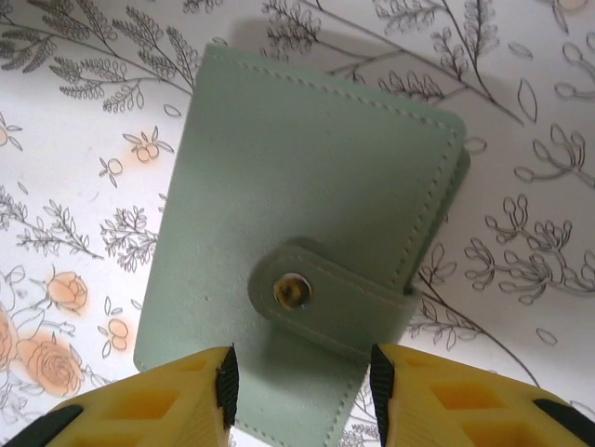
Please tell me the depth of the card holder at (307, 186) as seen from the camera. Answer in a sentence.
The distance from the camera to the card holder at (307, 186) is 3.6 inches.
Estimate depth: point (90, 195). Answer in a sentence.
From the look of it, point (90, 195) is 5.3 inches from the camera.
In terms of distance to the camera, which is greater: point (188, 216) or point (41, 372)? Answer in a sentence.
Of point (188, 216) and point (41, 372), the one with the larger depth is point (41, 372).
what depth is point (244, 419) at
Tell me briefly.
Along the camera's viewing axis, point (244, 419) is 4.3 inches out.
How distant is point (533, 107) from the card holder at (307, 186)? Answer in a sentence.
Going straight from the card holder at (307, 186) to point (533, 107) covers 2.6 inches.
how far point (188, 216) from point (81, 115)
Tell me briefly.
Straight-line distance, point (188, 216) to point (81, 115): 2.5 inches.
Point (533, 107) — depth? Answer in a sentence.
In this image, the depth of point (533, 107) is roughly 3.8 inches.
